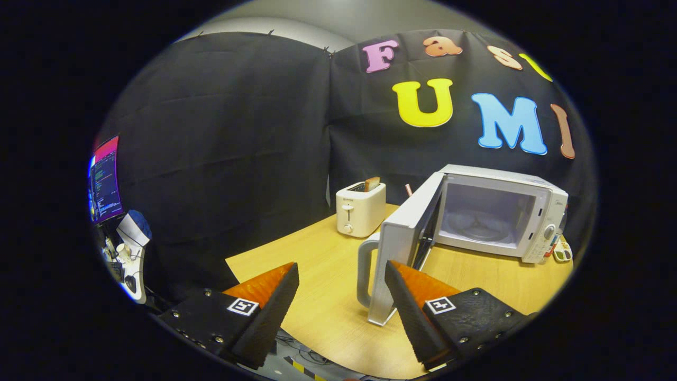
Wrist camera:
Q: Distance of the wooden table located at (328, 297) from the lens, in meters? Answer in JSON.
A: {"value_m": 0.312}
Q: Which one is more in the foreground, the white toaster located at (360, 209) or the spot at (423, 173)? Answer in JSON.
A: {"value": "white toaster located at (360, 209)"}
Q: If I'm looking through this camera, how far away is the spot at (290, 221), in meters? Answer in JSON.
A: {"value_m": 0.933}
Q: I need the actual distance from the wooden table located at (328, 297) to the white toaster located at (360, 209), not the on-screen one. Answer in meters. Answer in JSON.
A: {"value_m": 0.302}
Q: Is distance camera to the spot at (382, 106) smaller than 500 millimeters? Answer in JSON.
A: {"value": false}
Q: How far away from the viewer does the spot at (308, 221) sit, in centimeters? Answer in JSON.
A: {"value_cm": 103.4}
